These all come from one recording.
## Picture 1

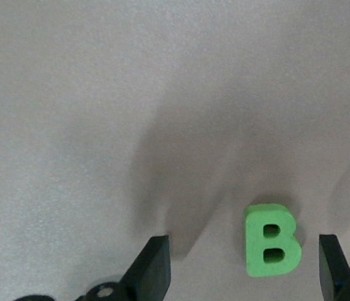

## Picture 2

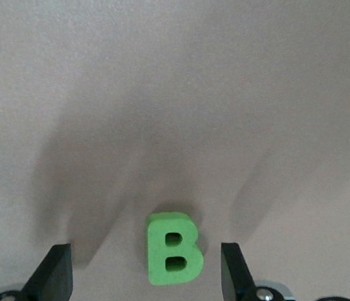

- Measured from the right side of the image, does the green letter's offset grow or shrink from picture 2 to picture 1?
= shrink
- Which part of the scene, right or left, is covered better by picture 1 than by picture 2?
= left
